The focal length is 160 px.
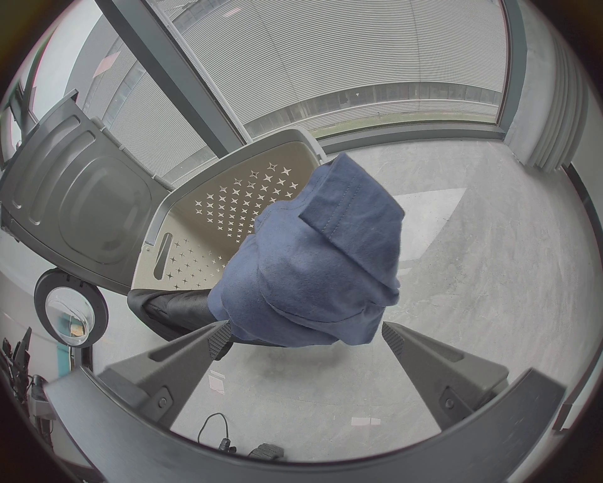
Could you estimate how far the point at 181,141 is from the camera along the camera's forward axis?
0.663 metres

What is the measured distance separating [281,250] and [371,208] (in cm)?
6.8

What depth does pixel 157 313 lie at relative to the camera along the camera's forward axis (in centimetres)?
17.8

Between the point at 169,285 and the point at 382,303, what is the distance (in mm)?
396

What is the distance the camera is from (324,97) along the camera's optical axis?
1.782 feet

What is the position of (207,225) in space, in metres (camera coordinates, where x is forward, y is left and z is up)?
(0.394, 0.249, 0.041)

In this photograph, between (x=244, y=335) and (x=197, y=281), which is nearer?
(x=244, y=335)

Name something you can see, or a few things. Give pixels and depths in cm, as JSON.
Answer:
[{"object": "blue cloth", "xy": [314, 264], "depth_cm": 10.1}]

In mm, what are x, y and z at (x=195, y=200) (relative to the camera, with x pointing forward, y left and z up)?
(325, 241, 92)

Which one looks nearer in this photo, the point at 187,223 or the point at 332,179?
the point at 332,179

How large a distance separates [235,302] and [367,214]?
114 mm

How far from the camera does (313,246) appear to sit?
0.103 metres

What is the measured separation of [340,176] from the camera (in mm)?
110

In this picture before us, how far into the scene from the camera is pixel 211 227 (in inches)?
15.95

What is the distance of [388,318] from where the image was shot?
1.170 ft

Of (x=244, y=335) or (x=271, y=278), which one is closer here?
(x=271, y=278)

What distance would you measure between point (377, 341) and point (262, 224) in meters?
0.392

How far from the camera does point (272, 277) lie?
0.102 metres
